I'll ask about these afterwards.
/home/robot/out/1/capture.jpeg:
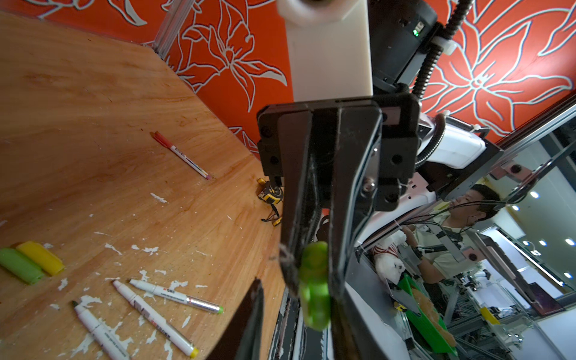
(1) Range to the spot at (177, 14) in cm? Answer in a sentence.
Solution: Relative to the camera, the spot at (177, 14) sits at a depth of 66.3 centimeters.
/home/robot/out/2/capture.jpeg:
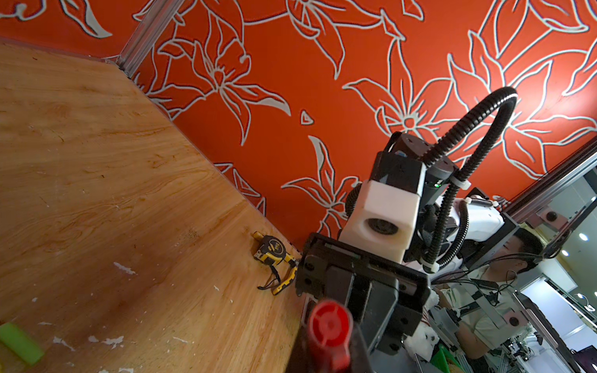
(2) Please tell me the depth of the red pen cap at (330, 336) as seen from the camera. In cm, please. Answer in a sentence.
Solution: In camera coordinates, the red pen cap at (330, 336) has a depth of 7.4 centimeters.
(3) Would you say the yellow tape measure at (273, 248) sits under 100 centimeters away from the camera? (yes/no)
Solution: yes
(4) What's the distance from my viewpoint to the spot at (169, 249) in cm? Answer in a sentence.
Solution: Looking through the camera, the spot at (169, 249) is about 44.9 centimeters away.
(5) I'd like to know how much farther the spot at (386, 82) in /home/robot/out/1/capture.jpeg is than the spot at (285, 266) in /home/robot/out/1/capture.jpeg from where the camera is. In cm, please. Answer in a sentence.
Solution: With the spot at (285, 266) in /home/robot/out/1/capture.jpeg set to zero depth, the spot at (386, 82) in /home/robot/out/1/capture.jpeg sits at 10.2 centimeters.
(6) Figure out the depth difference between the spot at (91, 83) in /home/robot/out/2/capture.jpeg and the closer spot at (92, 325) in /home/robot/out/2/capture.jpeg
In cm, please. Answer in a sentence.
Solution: Relative to the camera, the spot at (91, 83) in /home/robot/out/2/capture.jpeg is deeper than the spot at (92, 325) in /home/robot/out/2/capture.jpeg by 27.9 centimeters.
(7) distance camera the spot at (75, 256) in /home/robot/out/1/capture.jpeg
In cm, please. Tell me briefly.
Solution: The spot at (75, 256) in /home/robot/out/1/capture.jpeg sits 23.3 centimeters from the camera.
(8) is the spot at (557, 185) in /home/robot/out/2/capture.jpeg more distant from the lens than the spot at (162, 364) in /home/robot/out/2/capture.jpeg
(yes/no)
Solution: yes
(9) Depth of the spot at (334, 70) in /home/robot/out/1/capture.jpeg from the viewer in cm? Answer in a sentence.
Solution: Relative to the camera, the spot at (334, 70) in /home/robot/out/1/capture.jpeg sits at a depth of 11.5 centimeters.
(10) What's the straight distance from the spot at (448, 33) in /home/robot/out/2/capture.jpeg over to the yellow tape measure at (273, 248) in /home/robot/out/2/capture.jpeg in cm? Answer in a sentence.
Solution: As the crow flies, the spot at (448, 33) in /home/robot/out/2/capture.jpeg to the yellow tape measure at (273, 248) in /home/robot/out/2/capture.jpeg is 65.0 centimeters.
